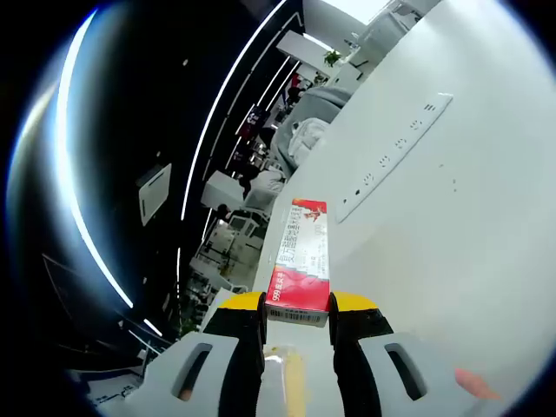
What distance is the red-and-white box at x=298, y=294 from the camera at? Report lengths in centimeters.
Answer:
10.6 cm.
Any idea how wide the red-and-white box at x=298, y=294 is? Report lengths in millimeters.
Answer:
38 mm.
